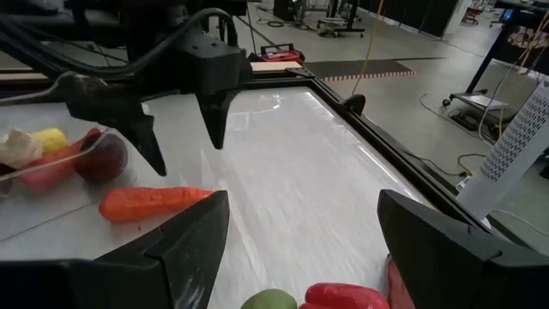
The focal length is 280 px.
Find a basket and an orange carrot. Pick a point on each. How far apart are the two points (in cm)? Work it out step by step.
Basket: at (35, 214), depth ≈ 32.3 cm
Orange carrot: at (151, 203), depth ≈ 33.1 cm
Offset across the image ≈ 13.4 cm
Depth offset = 33.1 - 32.3 = 0.8 cm
Total distance = √(offset across the image² + depth offset²) = √(13.4² + 0.8²) = 13.4 cm
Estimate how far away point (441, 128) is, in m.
2.717
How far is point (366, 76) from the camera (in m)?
3.546
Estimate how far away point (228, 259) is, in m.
0.311
